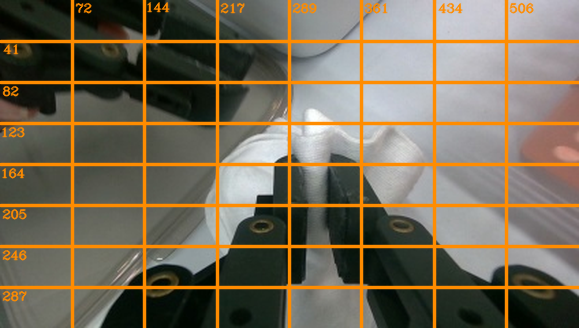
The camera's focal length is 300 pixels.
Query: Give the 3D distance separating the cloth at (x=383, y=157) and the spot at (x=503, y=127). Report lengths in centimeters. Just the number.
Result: 9.3
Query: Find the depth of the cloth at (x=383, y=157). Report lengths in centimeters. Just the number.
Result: 10.2
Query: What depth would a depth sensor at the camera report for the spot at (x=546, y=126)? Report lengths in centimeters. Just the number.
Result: 11.8
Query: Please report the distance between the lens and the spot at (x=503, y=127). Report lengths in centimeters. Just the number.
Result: 15.0
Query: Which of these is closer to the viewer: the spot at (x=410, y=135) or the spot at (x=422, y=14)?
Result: spot at (x=410, y=135)
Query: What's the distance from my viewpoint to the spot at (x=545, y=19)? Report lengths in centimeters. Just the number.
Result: 16.6
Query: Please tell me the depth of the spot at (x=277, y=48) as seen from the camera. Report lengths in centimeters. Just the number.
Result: 19.9
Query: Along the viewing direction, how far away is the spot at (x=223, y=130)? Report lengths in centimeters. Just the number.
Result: 19.1
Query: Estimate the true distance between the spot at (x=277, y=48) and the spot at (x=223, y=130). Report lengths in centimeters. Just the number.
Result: 6.6
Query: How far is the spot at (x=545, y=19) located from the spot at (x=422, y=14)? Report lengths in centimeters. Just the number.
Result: 6.5
